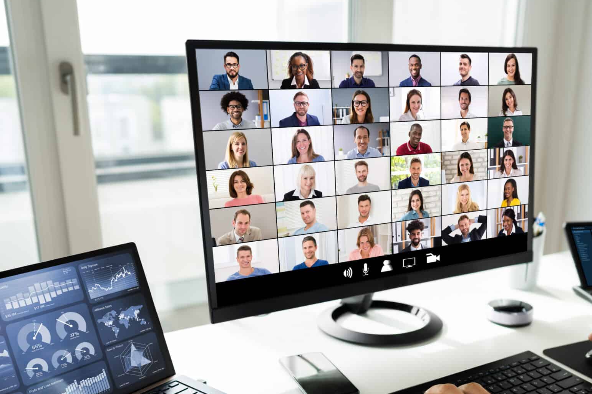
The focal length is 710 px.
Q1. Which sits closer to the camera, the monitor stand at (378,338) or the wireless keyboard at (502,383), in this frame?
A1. The wireless keyboard.

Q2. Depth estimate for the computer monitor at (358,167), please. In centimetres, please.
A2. Approximately 97.4 centimetres.

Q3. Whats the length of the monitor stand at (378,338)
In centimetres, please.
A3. Approximately 18.9 centimetres.

